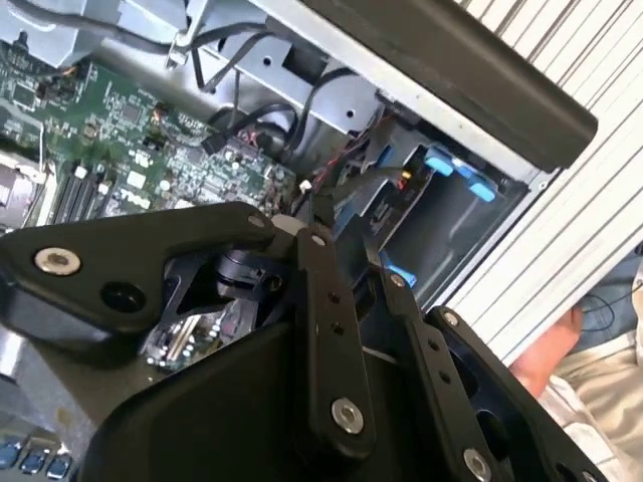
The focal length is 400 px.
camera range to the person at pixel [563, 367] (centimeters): 69.2
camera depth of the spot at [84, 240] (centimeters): 7.3
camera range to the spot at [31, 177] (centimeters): 33.4
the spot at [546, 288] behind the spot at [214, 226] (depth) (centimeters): 37.4
